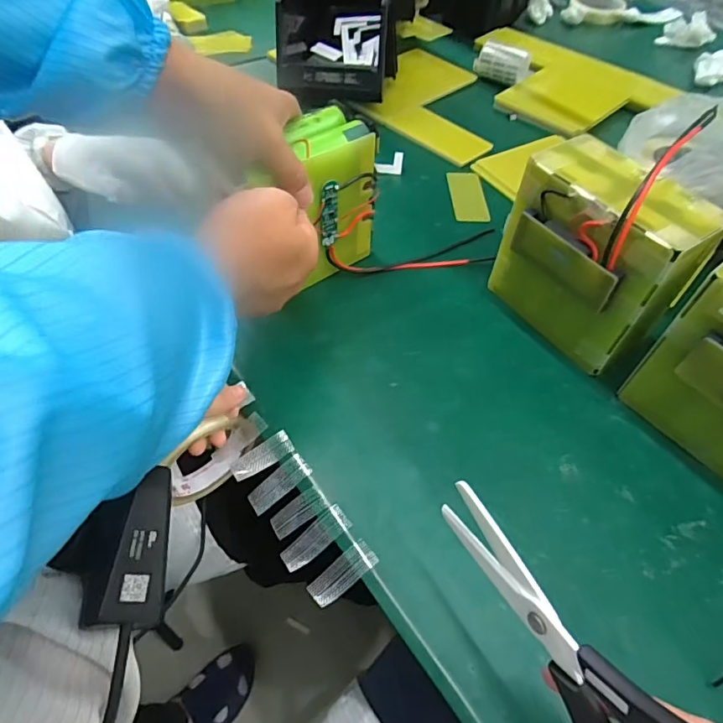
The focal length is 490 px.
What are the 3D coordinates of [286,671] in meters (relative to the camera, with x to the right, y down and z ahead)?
(-0.135, 0.558, 0.889)

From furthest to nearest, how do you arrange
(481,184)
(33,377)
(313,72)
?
(313,72)
(481,184)
(33,377)

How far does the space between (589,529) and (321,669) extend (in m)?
0.73

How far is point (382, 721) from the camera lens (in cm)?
38.7

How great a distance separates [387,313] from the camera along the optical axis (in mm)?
473

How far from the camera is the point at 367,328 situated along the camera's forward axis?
0.46 metres

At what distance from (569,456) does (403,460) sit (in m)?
0.13

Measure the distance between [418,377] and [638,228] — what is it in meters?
0.20

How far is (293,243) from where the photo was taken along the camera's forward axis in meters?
0.32

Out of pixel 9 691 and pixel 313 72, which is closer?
pixel 9 691

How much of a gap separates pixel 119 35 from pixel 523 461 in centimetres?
38.9

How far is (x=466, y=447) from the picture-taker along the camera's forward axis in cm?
39.2

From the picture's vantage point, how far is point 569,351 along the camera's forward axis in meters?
0.44

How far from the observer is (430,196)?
0.60 metres

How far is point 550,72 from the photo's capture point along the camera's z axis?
29.44 inches

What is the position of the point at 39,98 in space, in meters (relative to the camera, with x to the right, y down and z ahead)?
(-0.184, -0.150, 0.282)

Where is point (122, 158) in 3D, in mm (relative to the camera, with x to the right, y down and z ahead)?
(-265, -224, 546)

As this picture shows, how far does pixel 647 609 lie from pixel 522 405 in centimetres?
16.5

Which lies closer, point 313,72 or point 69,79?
point 69,79

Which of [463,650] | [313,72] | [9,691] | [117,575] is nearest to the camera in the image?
[9,691]

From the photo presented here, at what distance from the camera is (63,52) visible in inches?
10.65

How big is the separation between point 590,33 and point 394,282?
791mm

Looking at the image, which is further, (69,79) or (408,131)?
(408,131)
